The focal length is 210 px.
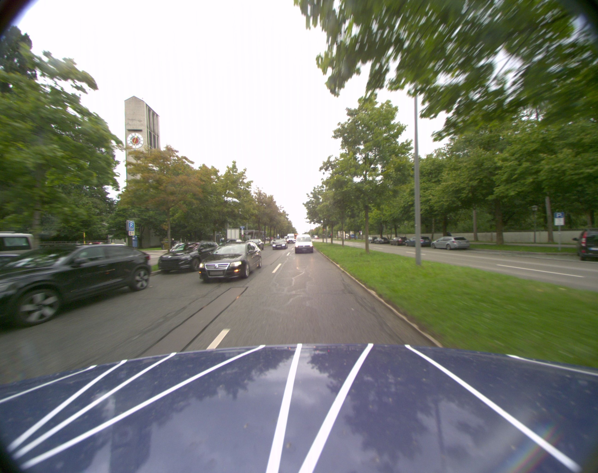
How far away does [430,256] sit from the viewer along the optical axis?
54.0 feet

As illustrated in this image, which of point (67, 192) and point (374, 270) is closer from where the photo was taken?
point (374, 270)

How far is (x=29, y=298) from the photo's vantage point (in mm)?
4369

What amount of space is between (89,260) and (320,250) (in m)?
18.4

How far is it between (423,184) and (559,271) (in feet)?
68.0

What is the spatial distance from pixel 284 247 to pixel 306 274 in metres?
19.2

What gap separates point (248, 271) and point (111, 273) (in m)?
4.15

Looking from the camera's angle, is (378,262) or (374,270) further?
(378,262)

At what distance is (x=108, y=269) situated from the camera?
19.0 feet

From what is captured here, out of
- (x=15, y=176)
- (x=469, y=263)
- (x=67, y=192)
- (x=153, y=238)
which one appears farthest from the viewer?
(x=153, y=238)

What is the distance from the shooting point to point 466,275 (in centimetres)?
715

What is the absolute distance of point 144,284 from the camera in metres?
7.13

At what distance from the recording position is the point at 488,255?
17860mm

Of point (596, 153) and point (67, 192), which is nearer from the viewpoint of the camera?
point (596, 153)

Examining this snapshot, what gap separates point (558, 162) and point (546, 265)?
6.98 m

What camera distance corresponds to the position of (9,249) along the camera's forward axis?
11201 millimetres

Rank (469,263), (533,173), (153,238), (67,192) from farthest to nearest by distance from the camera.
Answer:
(153,238) → (67,192) → (533,173) → (469,263)

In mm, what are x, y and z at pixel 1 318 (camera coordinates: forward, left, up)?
(3730, 5305, -1403)

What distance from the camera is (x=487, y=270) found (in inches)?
383

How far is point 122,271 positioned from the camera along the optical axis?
631 cm

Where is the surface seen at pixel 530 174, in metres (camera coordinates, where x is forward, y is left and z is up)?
(15.68, -17.23, 4.82)

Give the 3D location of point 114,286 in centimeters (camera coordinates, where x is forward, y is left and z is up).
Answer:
(593, 525, -133)

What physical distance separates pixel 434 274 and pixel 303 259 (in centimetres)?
942
